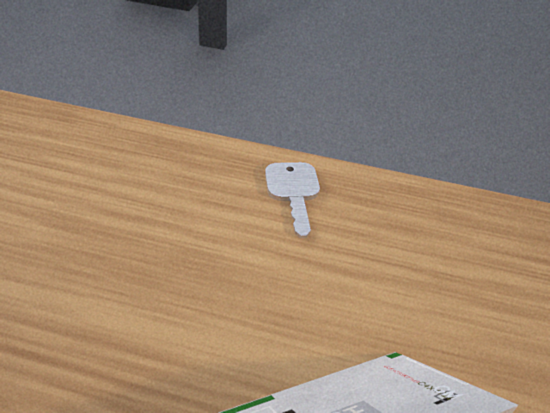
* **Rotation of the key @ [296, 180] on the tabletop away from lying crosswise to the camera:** 83°
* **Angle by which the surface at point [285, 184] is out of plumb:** 90°
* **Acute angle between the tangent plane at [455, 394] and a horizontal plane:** 44°
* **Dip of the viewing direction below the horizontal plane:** 43°
